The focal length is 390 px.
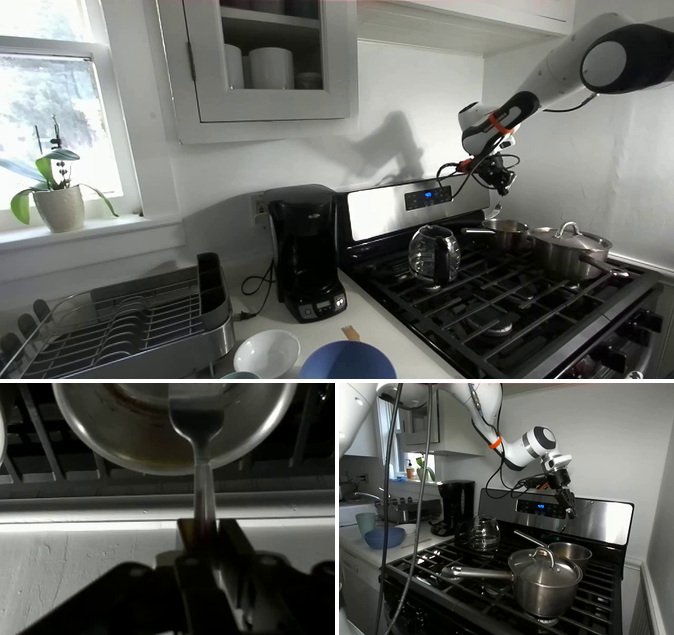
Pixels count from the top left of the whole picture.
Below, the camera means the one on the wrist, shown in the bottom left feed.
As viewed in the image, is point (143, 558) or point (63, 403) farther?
point (143, 558)

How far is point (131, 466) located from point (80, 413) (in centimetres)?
5.6

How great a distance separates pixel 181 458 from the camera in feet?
1.013

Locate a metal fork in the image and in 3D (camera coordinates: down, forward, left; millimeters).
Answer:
(196,406), at (-47, 179, -13)

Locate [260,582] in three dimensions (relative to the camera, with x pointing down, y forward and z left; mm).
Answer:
(22, 120, -28)

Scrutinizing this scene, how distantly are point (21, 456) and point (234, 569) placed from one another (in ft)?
1.112

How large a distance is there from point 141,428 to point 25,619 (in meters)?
0.268

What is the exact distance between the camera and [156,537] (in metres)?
0.502

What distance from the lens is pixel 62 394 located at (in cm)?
24.9

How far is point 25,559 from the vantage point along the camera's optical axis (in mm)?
493

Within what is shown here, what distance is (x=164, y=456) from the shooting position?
31.0cm

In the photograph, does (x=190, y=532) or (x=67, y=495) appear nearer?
(x=190, y=532)

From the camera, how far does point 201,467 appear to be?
0.173 m

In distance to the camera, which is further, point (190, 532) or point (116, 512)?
point (116, 512)

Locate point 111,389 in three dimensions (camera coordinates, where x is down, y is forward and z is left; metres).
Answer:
(-0.101, 0.322, 0.047)

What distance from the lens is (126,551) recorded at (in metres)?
0.490

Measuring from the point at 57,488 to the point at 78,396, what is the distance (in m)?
0.195

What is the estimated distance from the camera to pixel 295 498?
19.84 inches
